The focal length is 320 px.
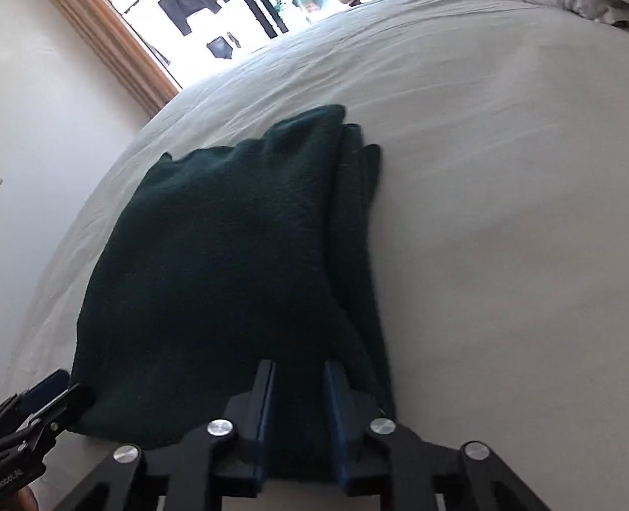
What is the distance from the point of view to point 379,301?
143 mm

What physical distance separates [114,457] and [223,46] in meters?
3.343

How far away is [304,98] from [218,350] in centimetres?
34.1

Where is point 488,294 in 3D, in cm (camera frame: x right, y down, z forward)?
(7.8, 1.5, 12.4)

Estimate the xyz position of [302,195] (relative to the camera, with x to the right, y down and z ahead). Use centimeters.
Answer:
(-0.6, -3.2, 16.7)

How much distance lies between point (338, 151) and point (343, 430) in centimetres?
16.6

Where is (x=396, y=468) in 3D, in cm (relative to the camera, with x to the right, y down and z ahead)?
(1.9, 4.7, 5.7)

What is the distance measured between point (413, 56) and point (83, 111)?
72.93 inches

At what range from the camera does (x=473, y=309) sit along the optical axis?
4.83 inches

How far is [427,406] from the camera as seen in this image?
10.5cm

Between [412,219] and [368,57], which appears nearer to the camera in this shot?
[412,219]

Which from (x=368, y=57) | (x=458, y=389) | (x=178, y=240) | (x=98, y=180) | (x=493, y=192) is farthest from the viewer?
(x=98, y=180)

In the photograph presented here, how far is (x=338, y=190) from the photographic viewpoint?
0.565 feet

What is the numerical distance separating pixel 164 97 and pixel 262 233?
212.0cm

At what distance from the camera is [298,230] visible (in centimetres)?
14.9

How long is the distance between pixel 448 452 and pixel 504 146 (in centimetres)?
18.8

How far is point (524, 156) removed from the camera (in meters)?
0.160

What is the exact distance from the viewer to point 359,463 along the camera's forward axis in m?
0.064

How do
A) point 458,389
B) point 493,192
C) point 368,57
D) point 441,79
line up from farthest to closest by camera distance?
point 368,57 → point 441,79 → point 493,192 → point 458,389

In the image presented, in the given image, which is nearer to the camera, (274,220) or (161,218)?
(274,220)

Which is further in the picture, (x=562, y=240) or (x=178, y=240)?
(x=178, y=240)

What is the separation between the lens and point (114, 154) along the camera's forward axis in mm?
1506

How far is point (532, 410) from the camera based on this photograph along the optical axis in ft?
0.281
